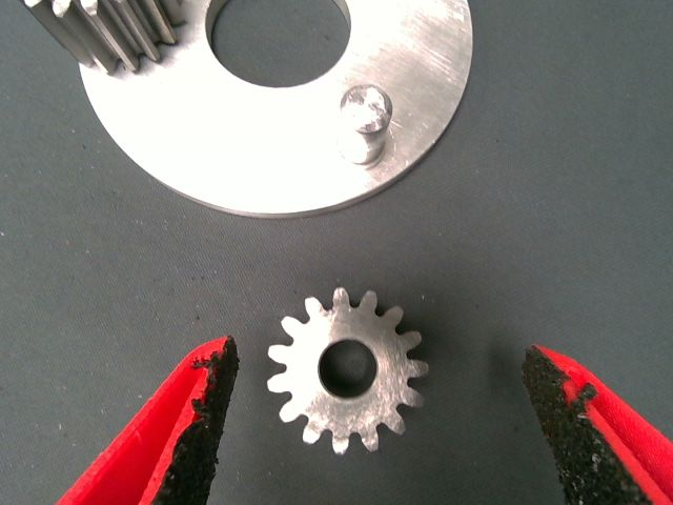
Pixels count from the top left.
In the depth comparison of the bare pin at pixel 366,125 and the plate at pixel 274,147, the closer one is the bare pin.
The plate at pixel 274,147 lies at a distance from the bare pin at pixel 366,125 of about 36 mm.
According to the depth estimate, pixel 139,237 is 132 mm from the camera.
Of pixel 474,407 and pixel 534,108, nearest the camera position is pixel 474,407.
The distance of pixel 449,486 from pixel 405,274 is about 65 mm.
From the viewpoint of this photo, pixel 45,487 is 117 mm away.
